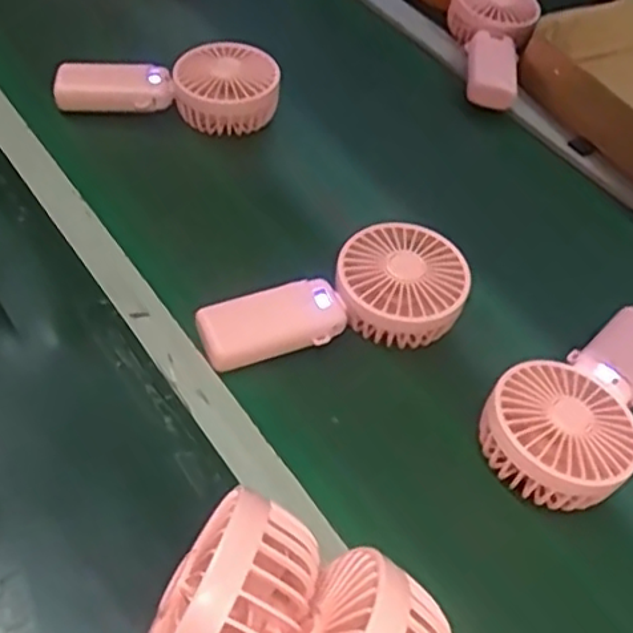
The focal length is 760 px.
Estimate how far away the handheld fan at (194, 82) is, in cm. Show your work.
Endpoints: (53, 87), (279, 87)
Actual size: about 19.8 cm
Size in pixels = 279 - 53 = 226 px
Depth = focal length * actual size / size in pixels = 760 * 19.8 / 226 = 66.6 cm
